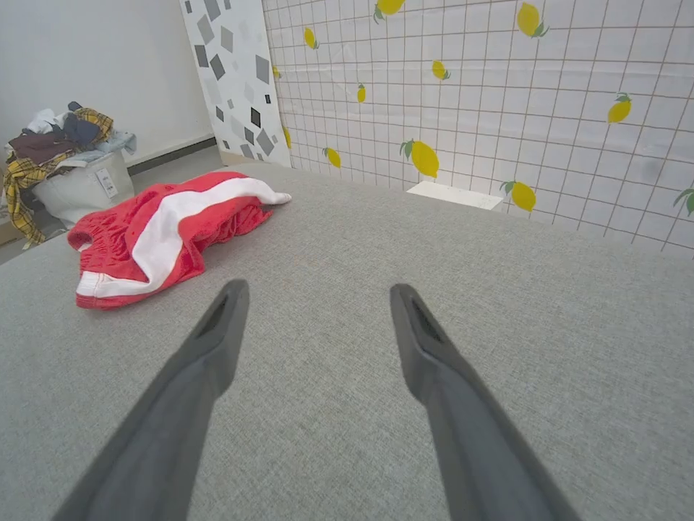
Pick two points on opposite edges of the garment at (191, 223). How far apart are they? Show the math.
Physical size ≈ 18.9 cm
Endpoints: (80, 272), (270, 189)
Apparent size = sqrt((270 - 80)^2 + (272 - 189)^2) = 207 px
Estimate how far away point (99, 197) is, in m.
1.273
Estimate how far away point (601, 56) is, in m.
0.542
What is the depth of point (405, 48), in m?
0.772
